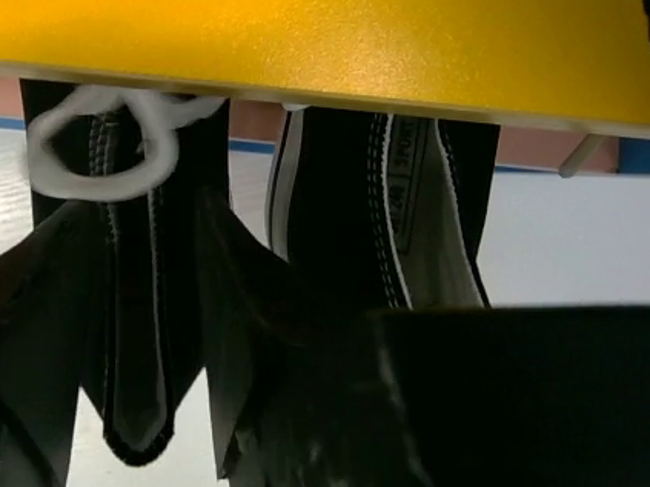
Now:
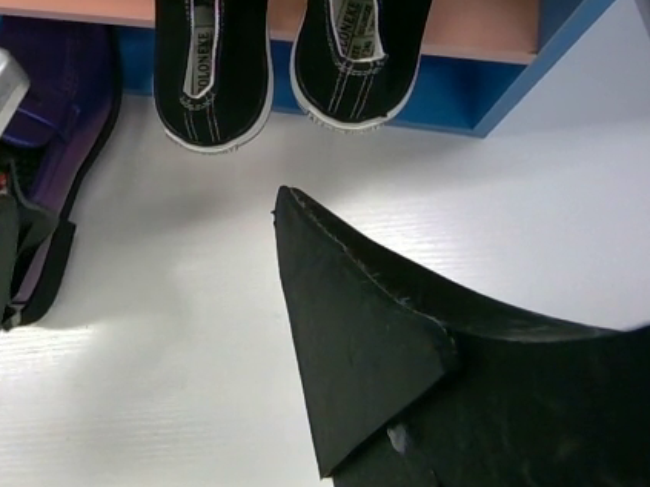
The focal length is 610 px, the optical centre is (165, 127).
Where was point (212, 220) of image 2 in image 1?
hidden
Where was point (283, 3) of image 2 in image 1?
hidden
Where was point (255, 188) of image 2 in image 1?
hidden
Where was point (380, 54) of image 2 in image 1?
hidden
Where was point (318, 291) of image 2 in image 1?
on the gripper
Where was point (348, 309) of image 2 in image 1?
on the gripper
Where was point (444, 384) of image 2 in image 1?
on the gripper
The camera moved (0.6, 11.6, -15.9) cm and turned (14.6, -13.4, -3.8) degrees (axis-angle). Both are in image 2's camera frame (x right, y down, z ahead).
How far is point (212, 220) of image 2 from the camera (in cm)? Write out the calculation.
Same point in image 1: hidden, so can't triangulate
Depth by eye ≈ 47.0 cm
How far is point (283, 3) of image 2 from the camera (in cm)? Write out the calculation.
Same point in image 1: hidden, so can't triangulate
Depth by eye ≈ 35.2 cm
